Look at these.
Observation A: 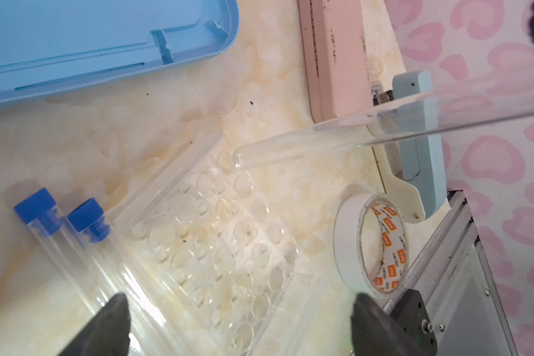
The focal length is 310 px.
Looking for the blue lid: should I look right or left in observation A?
Left

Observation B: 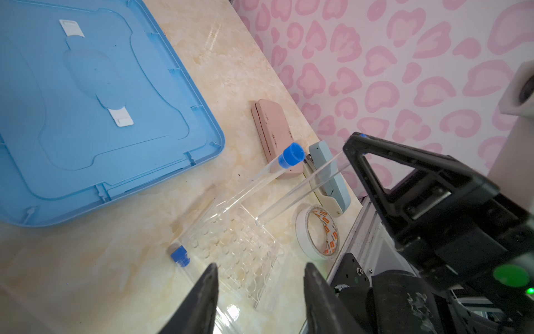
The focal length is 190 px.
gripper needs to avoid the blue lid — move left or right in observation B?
Right

